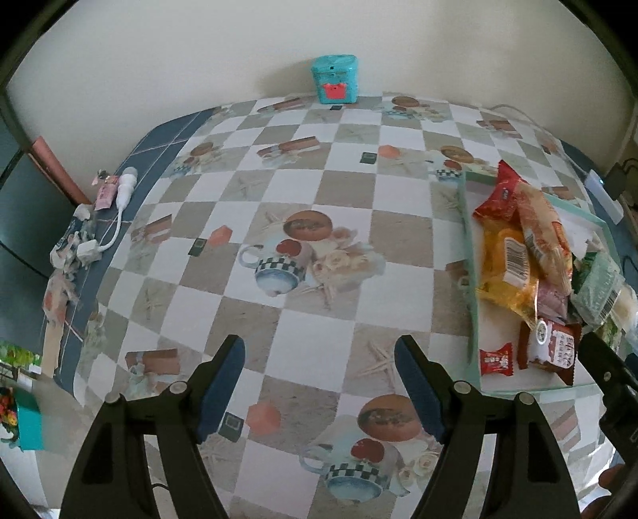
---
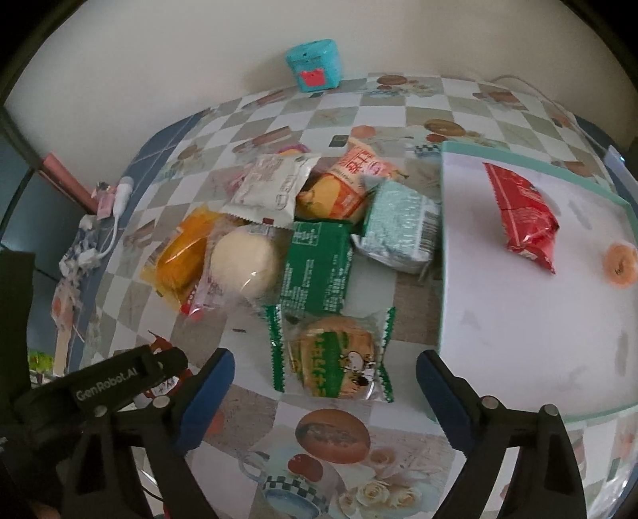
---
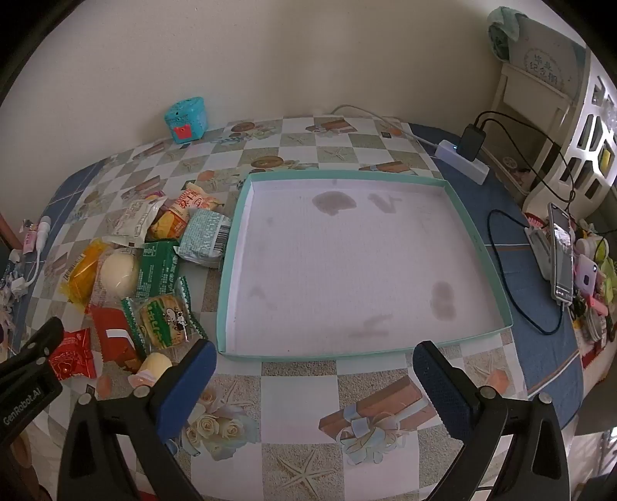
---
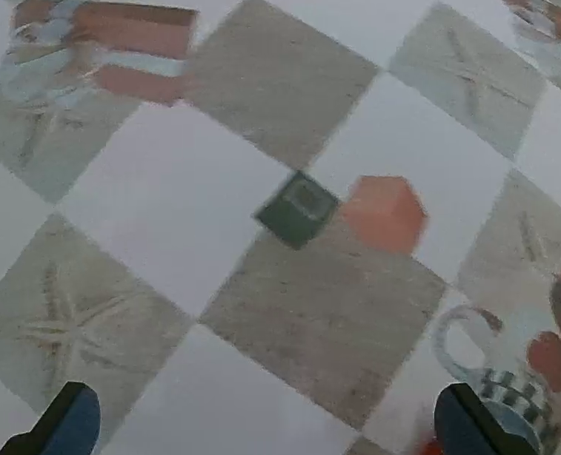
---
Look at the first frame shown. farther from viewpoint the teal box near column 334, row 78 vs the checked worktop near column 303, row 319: teal box
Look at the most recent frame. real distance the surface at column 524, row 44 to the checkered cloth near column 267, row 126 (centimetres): 14.2
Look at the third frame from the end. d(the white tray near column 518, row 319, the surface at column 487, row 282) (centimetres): 3.9
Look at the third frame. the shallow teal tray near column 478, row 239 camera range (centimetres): 24.4
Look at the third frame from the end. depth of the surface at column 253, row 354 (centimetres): 18.2
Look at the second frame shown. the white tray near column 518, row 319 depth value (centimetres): 13.8
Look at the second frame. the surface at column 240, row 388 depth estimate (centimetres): 17.4
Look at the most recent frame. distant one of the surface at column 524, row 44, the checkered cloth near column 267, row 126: surface at column 524, row 44
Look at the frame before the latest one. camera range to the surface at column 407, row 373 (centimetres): 19.2
